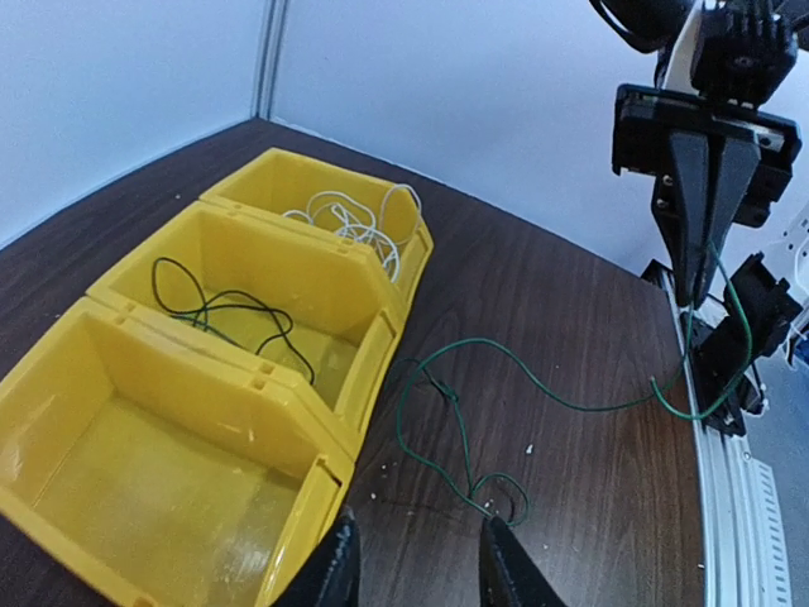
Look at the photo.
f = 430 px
What's the straight-line gap from fingertip to the yellow bin at (x=158, y=468), in metres? Tell me briefly. -> 0.197 m in a straight line.
